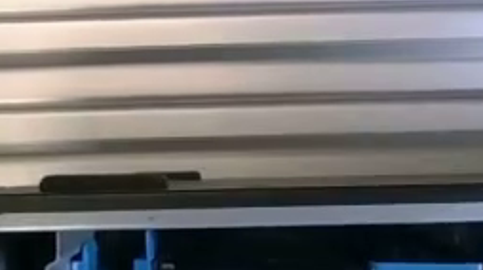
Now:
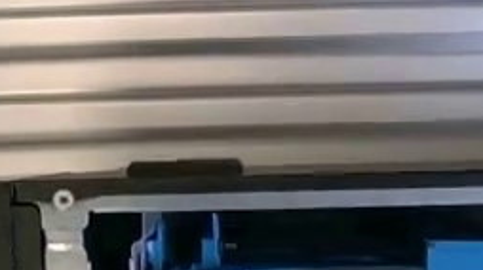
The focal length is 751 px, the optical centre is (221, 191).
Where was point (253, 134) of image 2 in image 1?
[215, 145]
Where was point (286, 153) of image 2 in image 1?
[249, 165]
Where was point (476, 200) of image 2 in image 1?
[420, 218]
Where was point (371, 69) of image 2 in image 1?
[339, 77]
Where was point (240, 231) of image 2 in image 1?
[185, 249]
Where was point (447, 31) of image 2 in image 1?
[419, 37]
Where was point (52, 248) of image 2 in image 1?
out of view
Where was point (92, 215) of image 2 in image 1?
out of view
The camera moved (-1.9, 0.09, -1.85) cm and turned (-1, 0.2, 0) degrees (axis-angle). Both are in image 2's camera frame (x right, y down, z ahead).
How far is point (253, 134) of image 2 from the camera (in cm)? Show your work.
Match in image 1: (215, 145)
Lens distortion: small
With the camera's turn undone = (215, 145) rotated by (1, -0.2, 0) degrees = (212, 132)
Shift in x = 212 - 253 = -41 px
Pixels from centre = 212 - 221 = -9 px
Depth = (focal length * move right - pixels from centre * move ahead) / shift = (751 * (-1.9) - (-9) * (-1.85)) / (-41) = (-1426.9 - 16.65) / (-41) = -1443.55 / (-41) = 35.2 cm
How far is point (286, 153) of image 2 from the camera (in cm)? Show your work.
Match in image 1: (249, 165)
Lens distortion: small
With the camera's turn undone = (249, 165) rotated by (1, -0.2, 0) degrees = (246, 152)
Shift in x = 246 - 286 = -40 px
Pixels from centre = 246 - 221 = 25 px
Depth = (focal length * move right - pixels from centre * move ahead) / shift = (751 * (-1.9) - 25 * (-1.85)) / (-40) = (-1426.9 - (-46.25)) / (-40) = -1380.65 / (-40) = 34.5 cm
